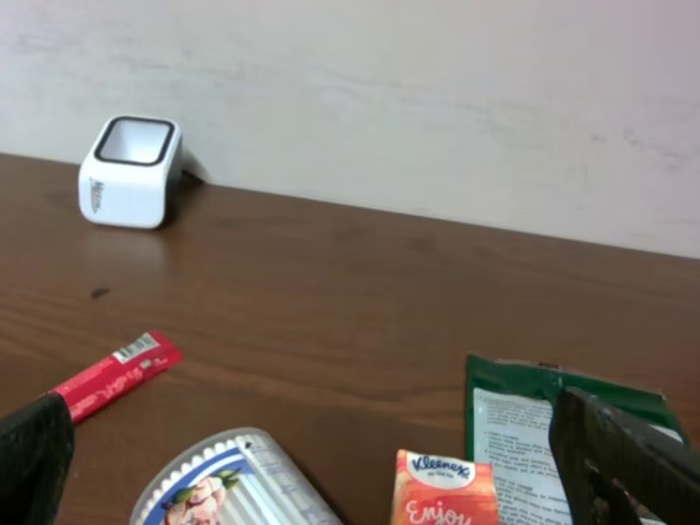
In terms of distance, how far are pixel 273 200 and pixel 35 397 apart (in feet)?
1.227

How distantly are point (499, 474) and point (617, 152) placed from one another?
0.451m

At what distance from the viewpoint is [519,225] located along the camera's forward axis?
2.085 feet

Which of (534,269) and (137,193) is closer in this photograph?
(137,193)

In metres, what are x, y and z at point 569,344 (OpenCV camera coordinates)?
(0.191, 0.073, 0.436)

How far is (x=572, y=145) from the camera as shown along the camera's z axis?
58.3 centimetres

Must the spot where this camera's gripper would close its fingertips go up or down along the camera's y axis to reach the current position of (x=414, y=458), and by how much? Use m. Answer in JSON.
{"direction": "down", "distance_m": 0.073}

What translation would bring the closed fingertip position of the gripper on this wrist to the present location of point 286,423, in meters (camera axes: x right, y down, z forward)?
(-0.032, 0.070, 0.210)

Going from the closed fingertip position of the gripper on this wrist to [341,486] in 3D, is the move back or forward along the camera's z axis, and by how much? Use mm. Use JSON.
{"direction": "forward", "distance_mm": 179}

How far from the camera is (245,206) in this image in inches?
22.54

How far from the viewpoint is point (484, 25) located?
20.59 inches

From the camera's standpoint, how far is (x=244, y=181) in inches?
24.17

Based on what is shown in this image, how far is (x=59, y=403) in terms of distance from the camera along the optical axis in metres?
0.087

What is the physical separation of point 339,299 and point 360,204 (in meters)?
0.221

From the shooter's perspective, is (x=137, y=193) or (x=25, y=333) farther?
(x=137, y=193)

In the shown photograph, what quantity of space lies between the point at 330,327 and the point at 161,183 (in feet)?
0.761

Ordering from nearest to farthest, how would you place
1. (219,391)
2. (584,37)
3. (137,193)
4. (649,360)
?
(219,391) → (649,360) → (137,193) → (584,37)

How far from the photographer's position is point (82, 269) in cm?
40.6

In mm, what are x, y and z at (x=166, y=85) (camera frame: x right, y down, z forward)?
(-224, -217, 556)

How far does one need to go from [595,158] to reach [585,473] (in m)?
0.582

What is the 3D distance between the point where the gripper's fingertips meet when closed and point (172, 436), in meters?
0.221

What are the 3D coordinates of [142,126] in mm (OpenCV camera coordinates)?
(-235, -154, 512)

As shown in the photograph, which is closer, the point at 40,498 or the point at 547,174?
the point at 40,498

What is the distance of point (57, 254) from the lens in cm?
41.9

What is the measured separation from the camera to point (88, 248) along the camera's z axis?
1.427 feet

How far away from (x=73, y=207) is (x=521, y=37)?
527mm

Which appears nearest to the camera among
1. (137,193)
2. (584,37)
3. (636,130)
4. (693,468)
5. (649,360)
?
(693,468)
